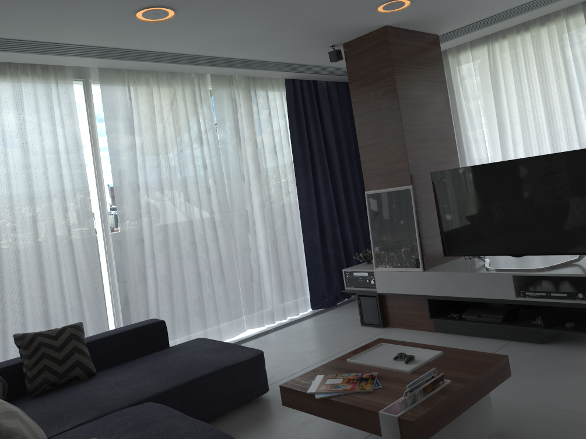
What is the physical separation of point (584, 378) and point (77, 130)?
3.94 meters

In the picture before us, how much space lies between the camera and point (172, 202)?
463 cm

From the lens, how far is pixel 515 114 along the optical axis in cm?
501

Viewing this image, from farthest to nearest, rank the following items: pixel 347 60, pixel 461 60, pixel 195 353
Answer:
pixel 461 60 > pixel 347 60 > pixel 195 353

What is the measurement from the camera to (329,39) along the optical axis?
4.32m

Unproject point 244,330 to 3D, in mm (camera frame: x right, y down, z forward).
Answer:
(-471, 1066, 5071)

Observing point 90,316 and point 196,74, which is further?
point 196,74

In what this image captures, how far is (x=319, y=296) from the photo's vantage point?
5748 mm

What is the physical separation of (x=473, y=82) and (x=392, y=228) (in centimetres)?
200

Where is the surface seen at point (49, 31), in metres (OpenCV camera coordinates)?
(-1.59, -1.22, 3.26)

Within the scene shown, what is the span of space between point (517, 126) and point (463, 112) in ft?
1.92

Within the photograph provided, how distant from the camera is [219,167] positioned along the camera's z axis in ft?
16.3

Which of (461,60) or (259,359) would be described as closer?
(259,359)

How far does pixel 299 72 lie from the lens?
5343mm

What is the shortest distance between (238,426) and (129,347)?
107cm

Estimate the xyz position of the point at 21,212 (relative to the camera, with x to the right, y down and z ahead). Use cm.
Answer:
(-205, -6, 390)

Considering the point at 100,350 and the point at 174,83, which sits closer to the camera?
the point at 100,350

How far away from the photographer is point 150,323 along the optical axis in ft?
12.5

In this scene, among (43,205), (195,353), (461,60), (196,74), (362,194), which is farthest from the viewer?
(362,194)

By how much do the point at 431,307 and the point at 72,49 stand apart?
338 cm

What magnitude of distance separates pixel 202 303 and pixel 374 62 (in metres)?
2.63

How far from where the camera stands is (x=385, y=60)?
13.8ft

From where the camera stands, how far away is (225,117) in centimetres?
510
